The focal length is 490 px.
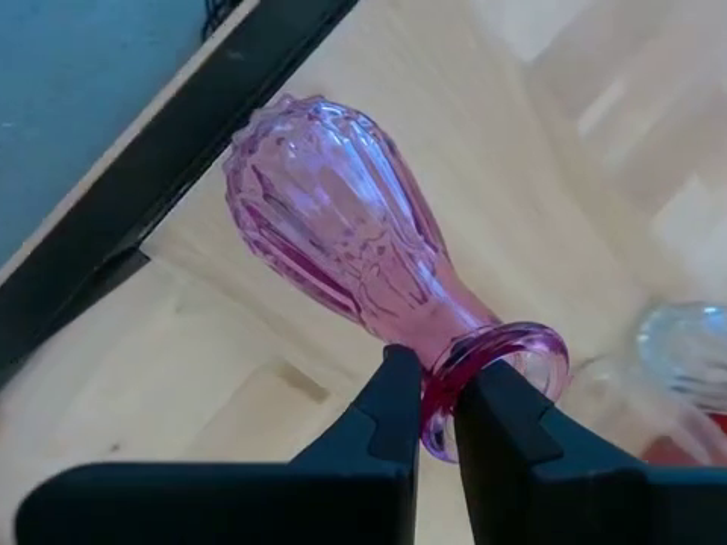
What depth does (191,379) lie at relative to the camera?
29.5cm

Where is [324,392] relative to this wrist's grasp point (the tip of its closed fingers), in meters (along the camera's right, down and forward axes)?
(-0.039, 0.057, 0.205)

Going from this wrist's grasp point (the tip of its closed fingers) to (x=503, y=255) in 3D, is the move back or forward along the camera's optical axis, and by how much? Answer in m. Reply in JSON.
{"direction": "forward", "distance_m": 0.164}

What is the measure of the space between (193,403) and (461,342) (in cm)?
24.1

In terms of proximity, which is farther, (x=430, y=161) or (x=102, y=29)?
(x=102, y=29)

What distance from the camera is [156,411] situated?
0.295m

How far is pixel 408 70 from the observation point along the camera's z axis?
0.240m

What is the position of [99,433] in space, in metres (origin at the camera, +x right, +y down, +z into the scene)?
(-0.154, 0.094, 0.291)

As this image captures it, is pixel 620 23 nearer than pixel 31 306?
No

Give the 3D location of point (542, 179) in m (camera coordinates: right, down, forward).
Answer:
(0.100, -0.052, 0.268)

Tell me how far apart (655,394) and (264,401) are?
0.842 feet

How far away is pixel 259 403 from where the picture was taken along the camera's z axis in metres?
0.306

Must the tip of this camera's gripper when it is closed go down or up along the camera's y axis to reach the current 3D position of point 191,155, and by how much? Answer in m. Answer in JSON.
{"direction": "up", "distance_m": 0.076}

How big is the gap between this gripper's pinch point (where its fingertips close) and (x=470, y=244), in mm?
168

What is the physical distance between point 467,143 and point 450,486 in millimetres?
240

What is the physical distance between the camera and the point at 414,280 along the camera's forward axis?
0.113m

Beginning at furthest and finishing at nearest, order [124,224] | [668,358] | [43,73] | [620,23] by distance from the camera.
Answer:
[43,73] > [620,23] > [668,358] > [124,224]

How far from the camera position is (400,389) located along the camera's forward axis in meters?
0.080

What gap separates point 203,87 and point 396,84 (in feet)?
0.314

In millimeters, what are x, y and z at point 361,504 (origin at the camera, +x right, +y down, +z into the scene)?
(0, 17, 35)

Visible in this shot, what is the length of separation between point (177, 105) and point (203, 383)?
15.8 cm

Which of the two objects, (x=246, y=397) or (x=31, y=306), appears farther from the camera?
(x=246, y=397)

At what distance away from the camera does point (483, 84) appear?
250 mm

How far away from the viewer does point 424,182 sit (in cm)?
25.4

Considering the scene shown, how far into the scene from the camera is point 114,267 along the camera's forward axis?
26.6cm

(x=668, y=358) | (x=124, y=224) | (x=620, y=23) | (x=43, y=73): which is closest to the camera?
(x=124, y=224)

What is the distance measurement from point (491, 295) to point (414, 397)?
0.210 meters
